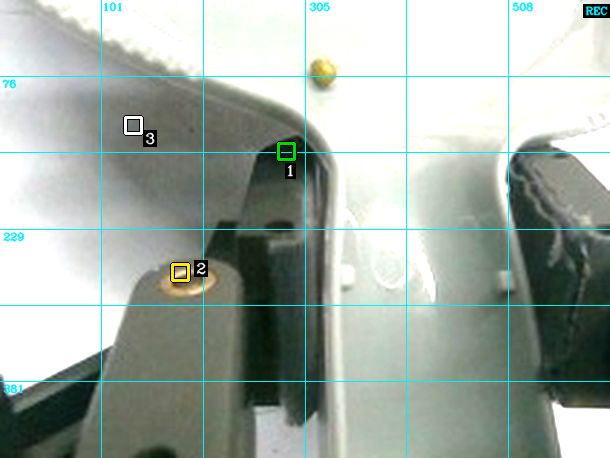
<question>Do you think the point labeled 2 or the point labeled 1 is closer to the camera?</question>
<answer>the point labeled 2</answer>
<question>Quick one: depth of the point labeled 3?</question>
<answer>around 13.6 cm</answer>
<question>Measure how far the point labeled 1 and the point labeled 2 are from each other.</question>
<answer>around 3.4 cm</answer>
